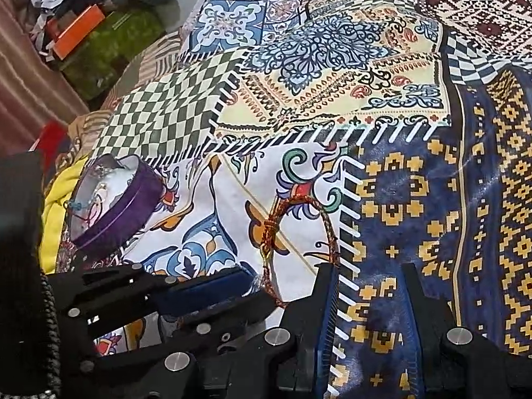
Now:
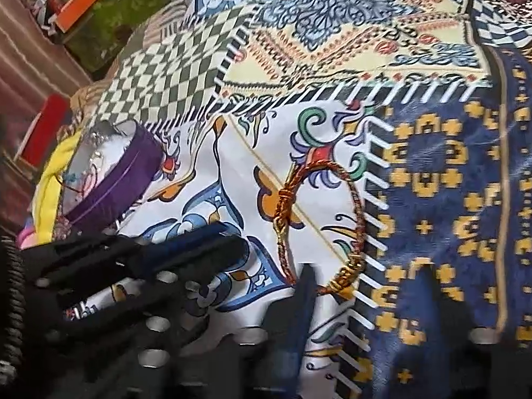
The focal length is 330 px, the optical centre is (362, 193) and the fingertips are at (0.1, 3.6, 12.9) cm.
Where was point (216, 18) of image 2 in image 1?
[210, 61]
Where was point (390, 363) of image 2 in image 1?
[363, 369]
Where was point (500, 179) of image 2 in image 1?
[459, 207]
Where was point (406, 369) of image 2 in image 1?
[377, 374]
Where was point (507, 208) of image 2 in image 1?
[464, 233]
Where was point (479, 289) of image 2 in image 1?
[439, 303]
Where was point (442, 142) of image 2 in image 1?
[406, 177]
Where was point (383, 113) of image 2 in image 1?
[356, 153]
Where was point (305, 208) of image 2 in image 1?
[290, 237]
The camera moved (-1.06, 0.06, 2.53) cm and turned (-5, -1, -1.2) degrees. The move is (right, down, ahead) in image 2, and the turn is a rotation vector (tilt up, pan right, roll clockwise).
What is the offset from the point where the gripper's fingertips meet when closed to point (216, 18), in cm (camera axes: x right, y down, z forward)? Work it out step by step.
In image 1: (210, 61)
Lens distortion: too large to triangulate
Depth by eye ~ 24.2 cm
Right of the camera ~ -12.9 cm
Down from the camera ~ -15.6 cm
From the fingertips = (right, down, depth) - fingertips = (-12.9, -15.6, 24.2) - (0.1, 3.6, 12.9) = (-13.0, -19.2, 11.3) cm
Is that point where the fingertips would close? no
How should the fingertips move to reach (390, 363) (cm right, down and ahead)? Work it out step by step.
In image 1: (363, 369)
Lens distortion: too large to triangulate
Depth by eye ~ 13.0 cm
Right of the camera ~ 1.3 cm
Down from the camera ~ 7.4 cm
From the fingertips = (right, down, depth) - fingertips = (1.3, 7.4, 13.0) - (0.1, 3.6, 12.9) = (1.2, 3.8, 0.1) cm
Is that point where the fingertips would close? no
